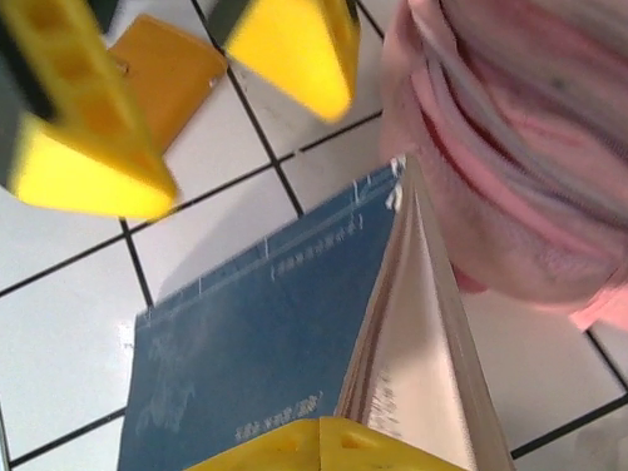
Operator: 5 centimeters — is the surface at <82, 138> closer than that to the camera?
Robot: no
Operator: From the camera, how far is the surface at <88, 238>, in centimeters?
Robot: roughly 30.2 centimeters
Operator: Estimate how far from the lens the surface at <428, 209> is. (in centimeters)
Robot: roughly 14.8 centimeters
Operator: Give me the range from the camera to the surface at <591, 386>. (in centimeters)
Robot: roughly 23.1 centimeters
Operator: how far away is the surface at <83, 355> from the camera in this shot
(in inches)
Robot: roughly 10.7 inches
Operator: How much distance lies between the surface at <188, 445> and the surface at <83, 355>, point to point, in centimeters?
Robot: roughly 12.3 centimeters
